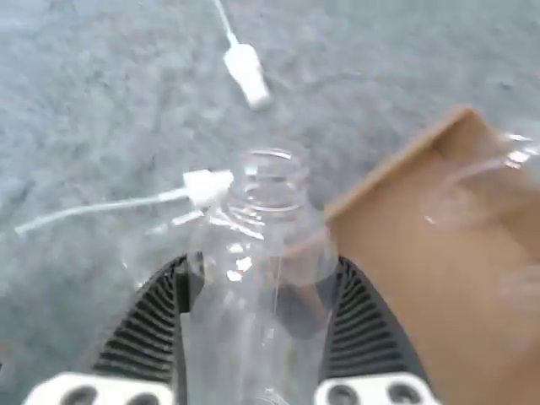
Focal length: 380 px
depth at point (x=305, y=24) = 0.31 m
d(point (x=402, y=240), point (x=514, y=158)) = 0.11 m
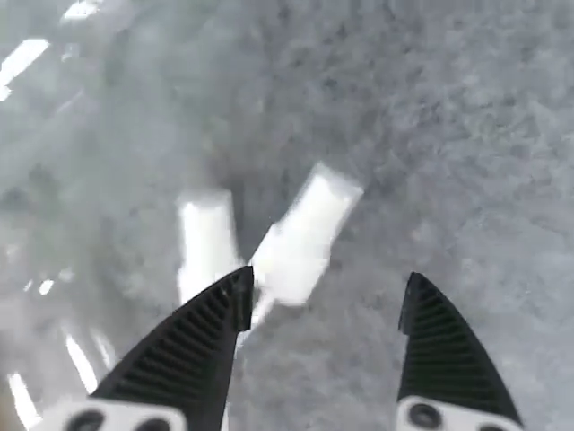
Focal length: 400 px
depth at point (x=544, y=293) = 0.15 m
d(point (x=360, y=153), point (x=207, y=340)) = 0.08 m
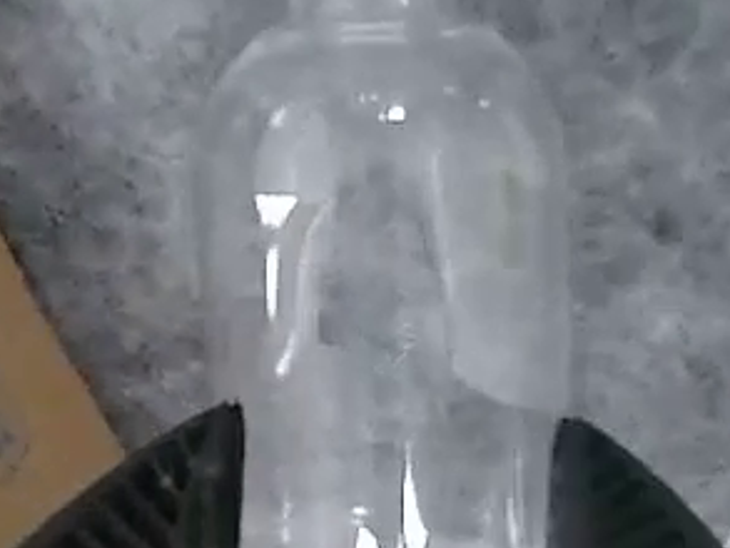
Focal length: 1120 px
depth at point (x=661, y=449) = 0.15 m
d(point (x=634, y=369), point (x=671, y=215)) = 0.02 m
